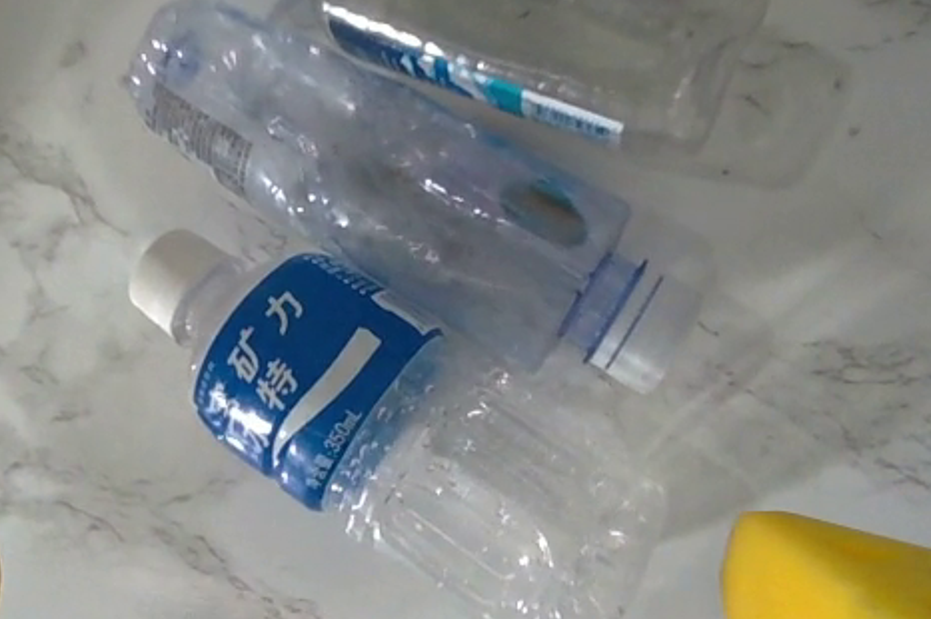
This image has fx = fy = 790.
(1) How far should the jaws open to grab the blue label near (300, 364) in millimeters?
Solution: about 45 mm
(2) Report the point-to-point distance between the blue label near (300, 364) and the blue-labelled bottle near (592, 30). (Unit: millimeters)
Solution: about 118 mm
